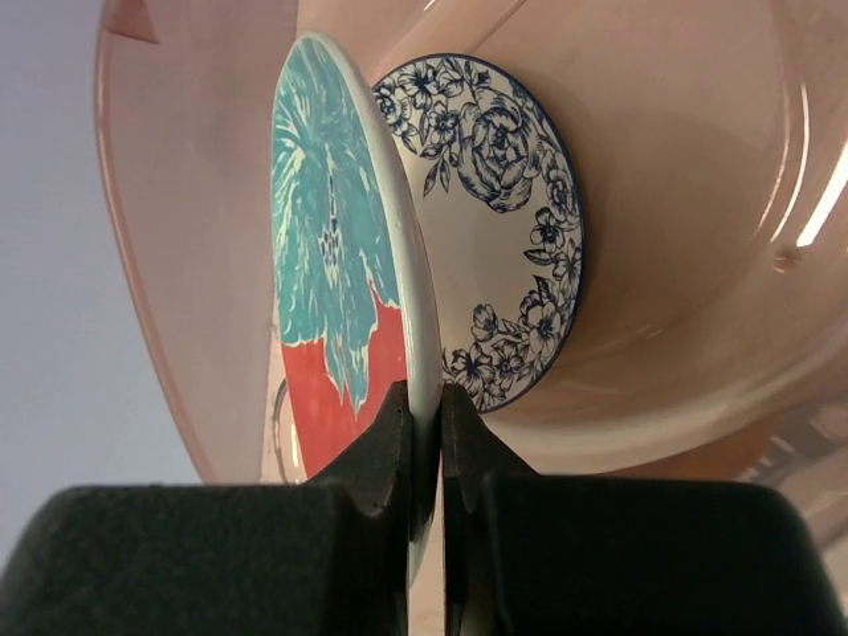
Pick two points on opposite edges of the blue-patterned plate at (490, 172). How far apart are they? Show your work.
Real size ~ 18.6 cm
Edge pixels: (454, 54), (535, 382)
Size in pixels = sqrt((535 - 454)**2 + (382 - 54)**2) = 338 px
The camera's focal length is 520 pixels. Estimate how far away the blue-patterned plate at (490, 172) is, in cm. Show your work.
Distance from the camera = focal length * real size / size in pixels = 520 * 18.6 / 338 = 28.6 cm
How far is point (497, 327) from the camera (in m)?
0.314
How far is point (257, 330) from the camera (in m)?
0.542
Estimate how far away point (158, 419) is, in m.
0.518
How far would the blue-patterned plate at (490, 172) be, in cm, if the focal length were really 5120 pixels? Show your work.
Distance from the camera = focal length * real size / size in pixels = 5120 * 18.6 / 338 = 281.8 cm
